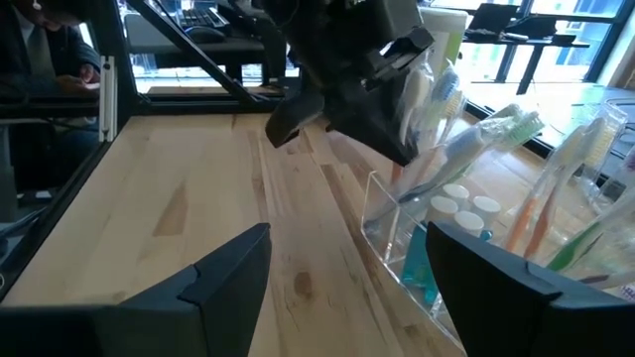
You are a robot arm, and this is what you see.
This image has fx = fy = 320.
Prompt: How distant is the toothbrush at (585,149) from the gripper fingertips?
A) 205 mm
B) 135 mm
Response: A

